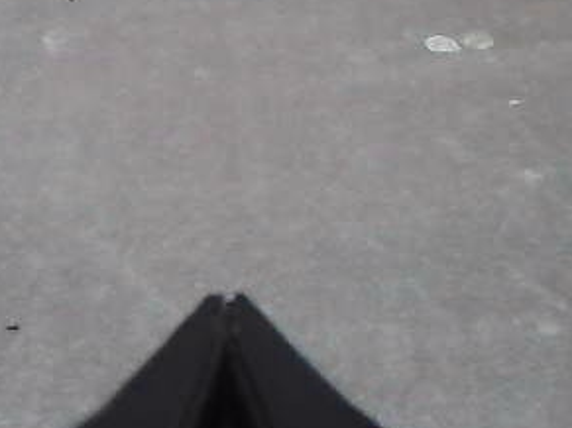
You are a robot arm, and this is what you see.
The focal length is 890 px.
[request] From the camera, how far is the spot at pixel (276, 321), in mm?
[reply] 285 mm.
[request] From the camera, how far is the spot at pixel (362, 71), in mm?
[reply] 407 mm.
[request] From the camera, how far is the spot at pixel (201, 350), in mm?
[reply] 110 mm.
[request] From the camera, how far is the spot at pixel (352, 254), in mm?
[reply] 311 mm.
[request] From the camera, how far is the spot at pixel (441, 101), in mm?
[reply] 389 mm.
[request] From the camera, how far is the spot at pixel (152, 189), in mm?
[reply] 335 mm.
